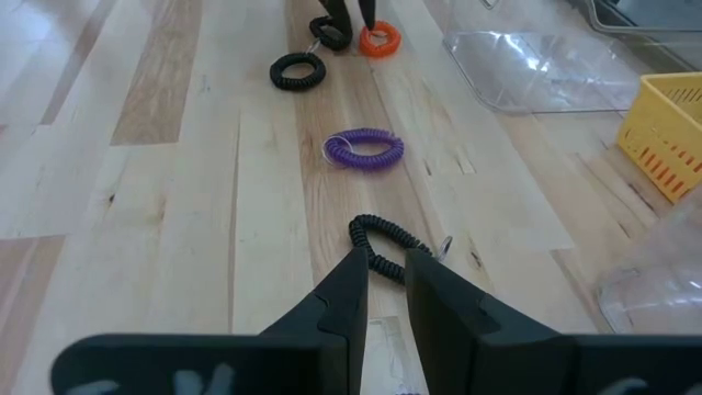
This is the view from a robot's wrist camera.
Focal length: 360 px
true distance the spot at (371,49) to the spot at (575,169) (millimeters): 212
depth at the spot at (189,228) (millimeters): 215
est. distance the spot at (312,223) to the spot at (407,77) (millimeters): 190
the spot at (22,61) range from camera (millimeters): 298
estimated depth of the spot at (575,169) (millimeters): 281
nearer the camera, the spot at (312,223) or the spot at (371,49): spot at (312,223)
